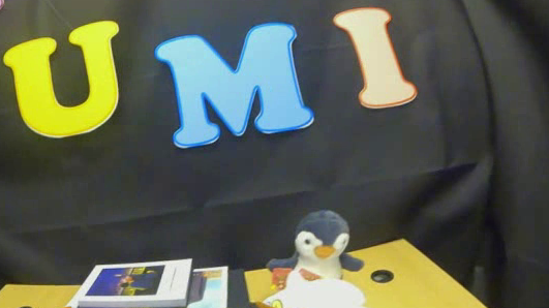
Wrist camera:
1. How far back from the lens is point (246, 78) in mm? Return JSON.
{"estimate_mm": 785}
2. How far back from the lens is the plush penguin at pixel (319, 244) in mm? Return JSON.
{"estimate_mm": 577}
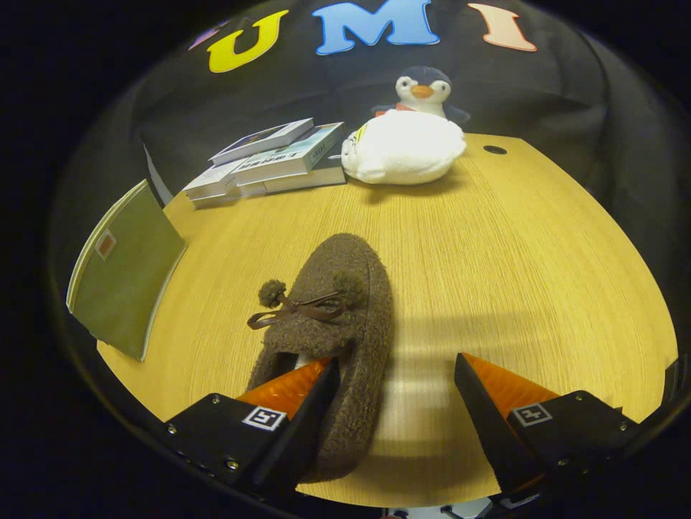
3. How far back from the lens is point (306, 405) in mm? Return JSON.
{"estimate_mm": 88}
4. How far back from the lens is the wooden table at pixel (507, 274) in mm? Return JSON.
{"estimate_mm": 184}
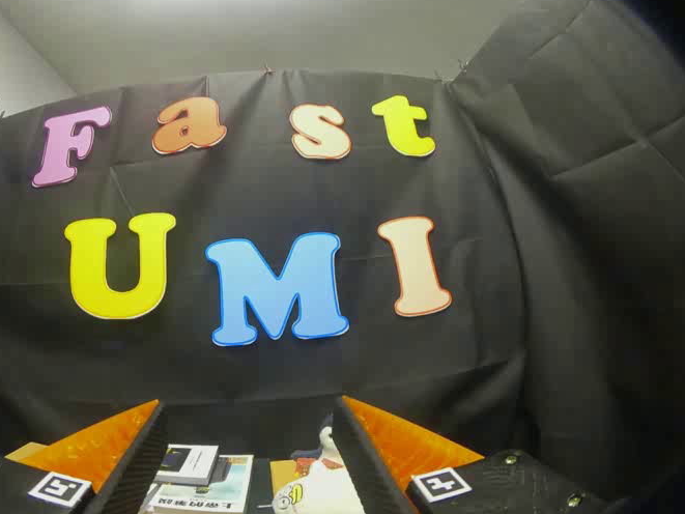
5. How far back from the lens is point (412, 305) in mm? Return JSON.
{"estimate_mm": 868}
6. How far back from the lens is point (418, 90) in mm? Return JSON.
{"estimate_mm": 1100}
